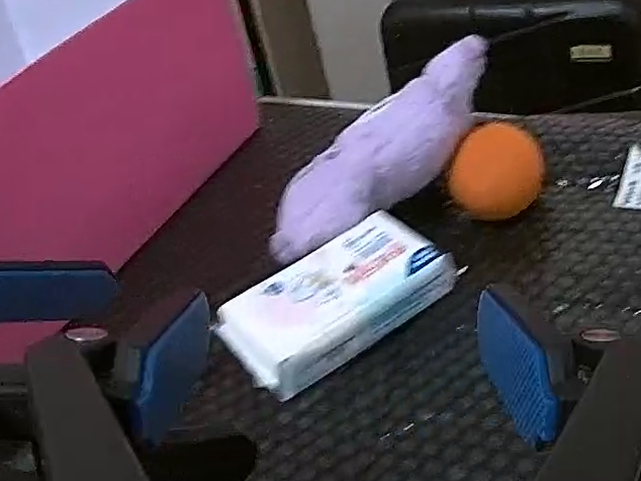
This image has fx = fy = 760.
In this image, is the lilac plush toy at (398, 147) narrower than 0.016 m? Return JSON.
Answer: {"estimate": false}
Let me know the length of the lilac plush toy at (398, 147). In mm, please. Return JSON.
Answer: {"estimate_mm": 106}
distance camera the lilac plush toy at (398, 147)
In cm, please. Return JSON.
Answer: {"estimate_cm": 30}
